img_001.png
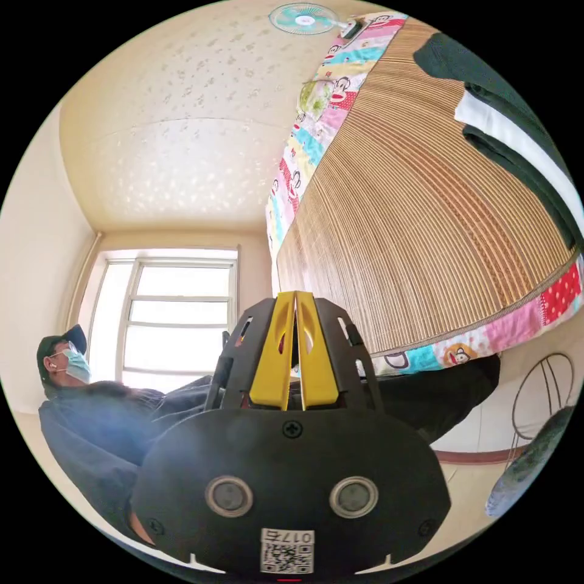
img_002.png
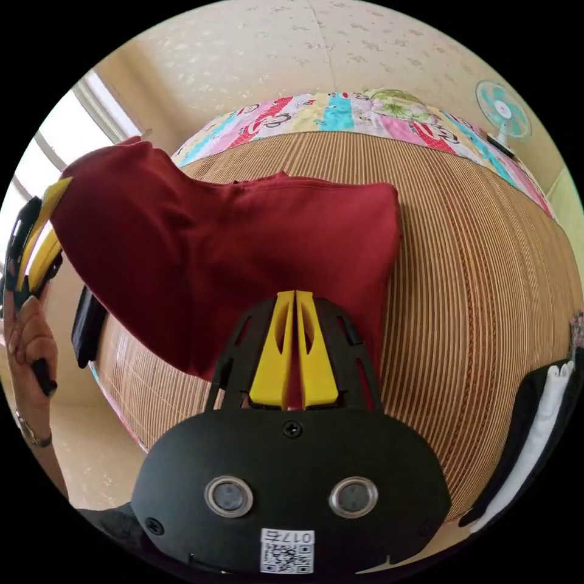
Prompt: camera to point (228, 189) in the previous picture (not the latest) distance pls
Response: It's 158 cm away.

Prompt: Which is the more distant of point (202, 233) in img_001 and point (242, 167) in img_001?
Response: I think point (202, 233) in img_001.

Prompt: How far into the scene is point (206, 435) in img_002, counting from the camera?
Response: About 4 cm.

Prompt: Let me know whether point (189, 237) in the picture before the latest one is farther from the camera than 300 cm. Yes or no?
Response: no

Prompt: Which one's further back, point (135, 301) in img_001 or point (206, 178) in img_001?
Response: Point (135, 301) in img_001 is more distant.

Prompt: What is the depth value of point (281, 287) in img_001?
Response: Roughly 131 cm from the viewpoint.

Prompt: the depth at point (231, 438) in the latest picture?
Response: Close to 4 cm.

